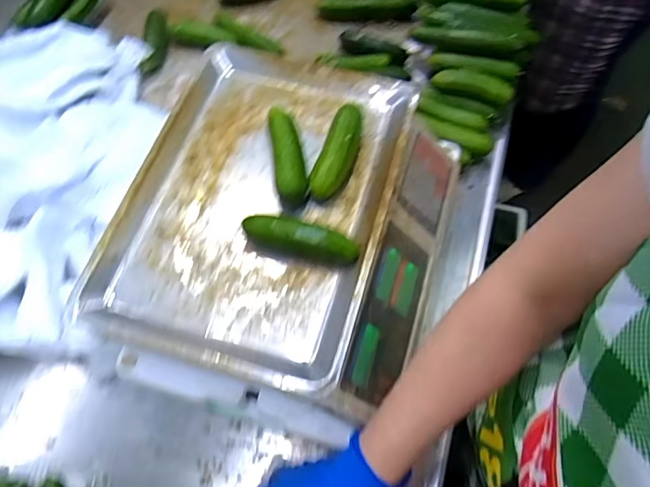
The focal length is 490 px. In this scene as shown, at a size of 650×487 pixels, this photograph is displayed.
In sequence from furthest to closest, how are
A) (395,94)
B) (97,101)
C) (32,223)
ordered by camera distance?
(97,101) → (32,223) → (395,94)

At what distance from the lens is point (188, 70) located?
804mm

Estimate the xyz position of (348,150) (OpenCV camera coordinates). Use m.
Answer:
(0.023, -0.090, 0.478)

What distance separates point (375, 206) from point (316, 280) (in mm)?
92

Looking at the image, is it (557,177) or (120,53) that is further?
(557,177)

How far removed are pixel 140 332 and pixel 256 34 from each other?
0.600 meters

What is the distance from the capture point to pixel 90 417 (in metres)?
0.555

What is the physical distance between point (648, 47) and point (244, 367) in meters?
1.875

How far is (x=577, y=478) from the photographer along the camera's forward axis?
0.911 feet

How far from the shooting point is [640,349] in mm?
234

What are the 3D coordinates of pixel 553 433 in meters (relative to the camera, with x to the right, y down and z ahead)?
(0.141, 0.117, 0.301)

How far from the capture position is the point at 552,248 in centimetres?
33.0

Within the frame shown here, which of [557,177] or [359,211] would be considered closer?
[359,211]

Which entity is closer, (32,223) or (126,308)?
(126,308)

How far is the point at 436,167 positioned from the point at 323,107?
0.491ft

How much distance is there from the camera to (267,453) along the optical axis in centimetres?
54.4

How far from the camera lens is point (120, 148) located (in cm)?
64.9

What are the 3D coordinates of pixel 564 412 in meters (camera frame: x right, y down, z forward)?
(0.143, 0.101, 0.294)

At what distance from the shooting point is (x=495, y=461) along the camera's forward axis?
44.4cm

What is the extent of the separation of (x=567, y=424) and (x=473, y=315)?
0.100 m

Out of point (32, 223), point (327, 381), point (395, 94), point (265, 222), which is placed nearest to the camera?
point (327, 381)

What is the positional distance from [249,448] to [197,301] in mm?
210

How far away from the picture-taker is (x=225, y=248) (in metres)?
0.468
